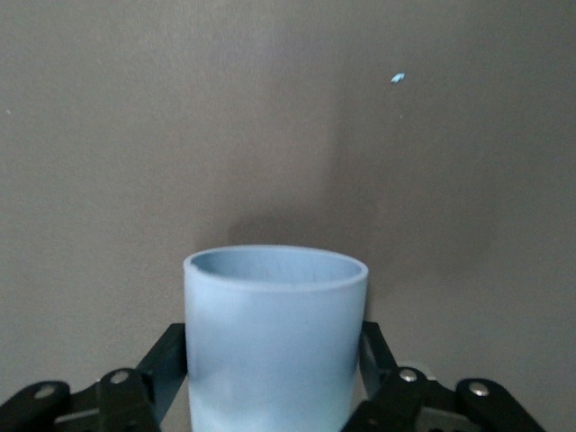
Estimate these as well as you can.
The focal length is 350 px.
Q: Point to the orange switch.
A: I can't spot any orange switch.
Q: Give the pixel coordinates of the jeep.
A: I'd need a view that shows the jeep, and this one doesn't.
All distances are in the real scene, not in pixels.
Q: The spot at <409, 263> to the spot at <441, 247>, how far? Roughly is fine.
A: 2 cm
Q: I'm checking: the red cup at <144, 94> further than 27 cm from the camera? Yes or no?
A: The camera can't see the red cup from here.
